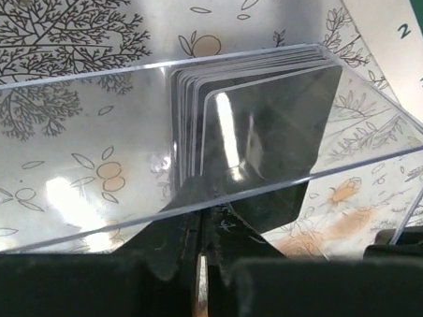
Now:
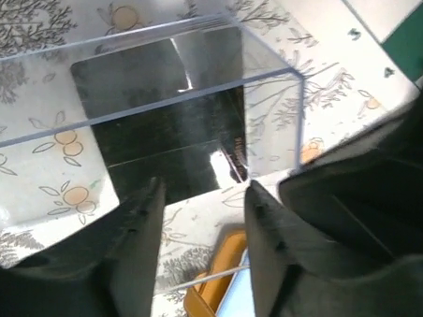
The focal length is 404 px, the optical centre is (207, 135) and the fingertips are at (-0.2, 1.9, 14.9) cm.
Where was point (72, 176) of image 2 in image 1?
[106, 213]
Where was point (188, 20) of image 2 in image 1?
[277, 50]
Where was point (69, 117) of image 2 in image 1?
[118, 153]
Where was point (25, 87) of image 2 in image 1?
[75, 119]
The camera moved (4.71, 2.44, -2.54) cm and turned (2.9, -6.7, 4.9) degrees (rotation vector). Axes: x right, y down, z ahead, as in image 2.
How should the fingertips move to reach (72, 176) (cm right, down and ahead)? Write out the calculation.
In image 1: (106, 213)
Lens distortion: small
Without the rotation = (106, 213) rotated by (-2.9, 6.7, -4.9) degrees = (162, 239)
Disparity in x = 162 - 72 = 90 px
Pixels from centre = 162 - 207 = -45 px
Depth = (focal length × move right - pixels from centre × move ahead) / disparity = (404 × 4.71 - (-45) × (-2.54)) / 90 = (1902.84 - 114.3) / 90 = 1788.54 / 90 = 19.9 cm
Right of the camera = (x - centre x) × depth / focal length = (72 - 207) × 19.9 / 404 = -6.6 cm
Down from the camera = (y - centre y) × depth / focal length = (176 - 135) × 19.9 / 404 = 2.0 cm
From the fingertips = (right, down, depth) - fingertips = (-6.6, 2.0, 19.9) - (-0.2, 1.9, 14.9) = (-6.4, 0.1, 5.0) cm
Between the fingers? no
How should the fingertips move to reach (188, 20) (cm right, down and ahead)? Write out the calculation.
In image 1: (277, 50)
Lens distortion: small
Without the rotation = (277, 50) rotated by (-2.9, 6.7, -4.9) degrees = (319, 61)
Disparity in x = 319 - 188 = 131 px
Pixels from centre = 319 - 207 = 112 px
Depth = (focal length × move right - pixels from centre × move ahead) / disparity = (404 × 4.71 - 112 × (-2.54)) / 131 = (1902.84 - (-284.48)) / 131 = 2187.32 / 131 = 16.7 cm
Right of the camera = (x - centre x) × depth / focal length = (188 - 207) × 16.7 / 404 = -0.8 cm
Down from the camera = (y - centre y) × depth / focal length = (20 - 135) × 16.7 / 404 = -4.8 cm
From the fingertips = (right, down, depth) - fingertips = (-0.8, -4.8, 16.7) - (-0.2, 1.9, 14.9) = (-0.6, -6.7, 1.8) cm
Between the fingers? no
